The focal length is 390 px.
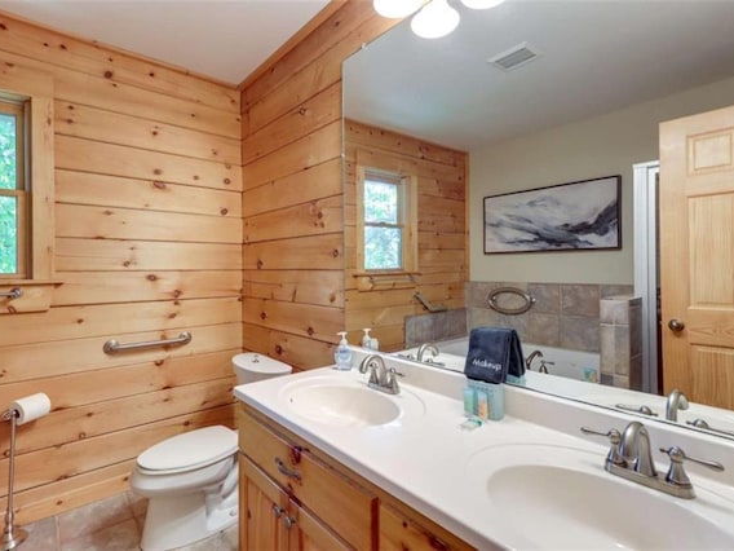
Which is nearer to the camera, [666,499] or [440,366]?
[666,499]

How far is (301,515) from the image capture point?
108 cm

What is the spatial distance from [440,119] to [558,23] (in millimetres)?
459

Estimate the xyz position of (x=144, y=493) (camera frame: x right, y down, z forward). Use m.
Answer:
(-0.92, 0.90, 1.59)

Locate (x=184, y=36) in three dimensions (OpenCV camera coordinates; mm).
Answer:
(-942, -1227, 1976)

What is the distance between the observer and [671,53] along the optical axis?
2.96 ft

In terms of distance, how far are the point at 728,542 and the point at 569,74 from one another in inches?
42.9

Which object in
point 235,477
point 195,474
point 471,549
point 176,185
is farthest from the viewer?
point 176,185

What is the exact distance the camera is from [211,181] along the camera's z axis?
96.3 inches

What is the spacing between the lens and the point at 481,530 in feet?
2.10

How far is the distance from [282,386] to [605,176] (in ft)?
4.05

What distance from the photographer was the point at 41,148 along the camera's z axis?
1.87m

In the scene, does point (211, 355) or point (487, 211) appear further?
point (211, 355)

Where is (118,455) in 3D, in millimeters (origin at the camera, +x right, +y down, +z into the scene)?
(-1378, 997, 2119)

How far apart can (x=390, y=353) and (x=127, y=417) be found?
161 cm

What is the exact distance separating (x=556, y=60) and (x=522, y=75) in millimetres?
98

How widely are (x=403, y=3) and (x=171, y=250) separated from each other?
1.78 metres

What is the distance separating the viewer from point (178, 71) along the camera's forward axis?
231 cm

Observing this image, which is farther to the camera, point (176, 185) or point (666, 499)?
point (176, 185)

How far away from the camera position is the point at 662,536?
0.72 metres

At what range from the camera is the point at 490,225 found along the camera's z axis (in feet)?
4.30

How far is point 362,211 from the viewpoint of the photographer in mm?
1723

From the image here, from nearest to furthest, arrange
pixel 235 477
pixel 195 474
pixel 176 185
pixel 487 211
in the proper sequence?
pixel 487 211, pixel 195 474, pixel 235 477, pixel 176 185
